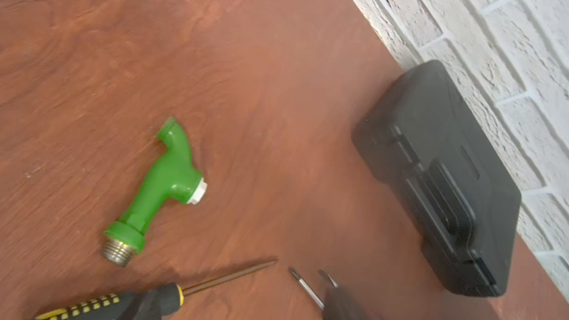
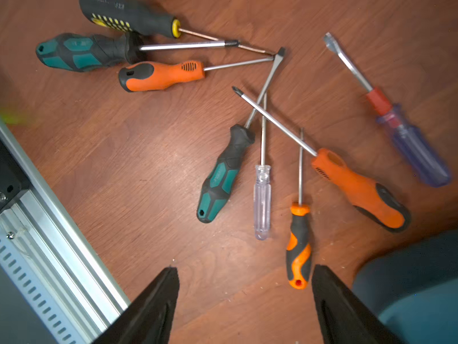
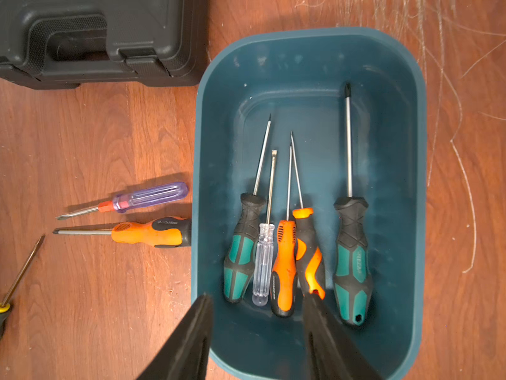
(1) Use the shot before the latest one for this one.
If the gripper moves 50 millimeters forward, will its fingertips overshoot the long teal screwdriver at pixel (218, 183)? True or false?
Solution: false
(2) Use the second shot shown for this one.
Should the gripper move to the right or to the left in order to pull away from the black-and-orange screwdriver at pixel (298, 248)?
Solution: left
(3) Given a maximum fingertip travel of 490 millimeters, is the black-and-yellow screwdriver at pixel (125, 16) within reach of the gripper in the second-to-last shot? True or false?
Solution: true
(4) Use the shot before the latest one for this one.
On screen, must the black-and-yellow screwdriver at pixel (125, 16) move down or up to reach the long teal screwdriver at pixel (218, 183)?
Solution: down
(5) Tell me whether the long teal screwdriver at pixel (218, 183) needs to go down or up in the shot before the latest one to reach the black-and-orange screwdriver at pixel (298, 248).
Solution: down
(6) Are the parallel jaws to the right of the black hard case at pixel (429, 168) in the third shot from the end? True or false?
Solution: false
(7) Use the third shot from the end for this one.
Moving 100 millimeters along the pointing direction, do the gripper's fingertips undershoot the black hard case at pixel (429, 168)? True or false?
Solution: true
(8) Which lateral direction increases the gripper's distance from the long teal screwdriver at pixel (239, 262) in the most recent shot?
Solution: right
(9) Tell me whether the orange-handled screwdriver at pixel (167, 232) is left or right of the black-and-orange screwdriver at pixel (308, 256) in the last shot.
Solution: left
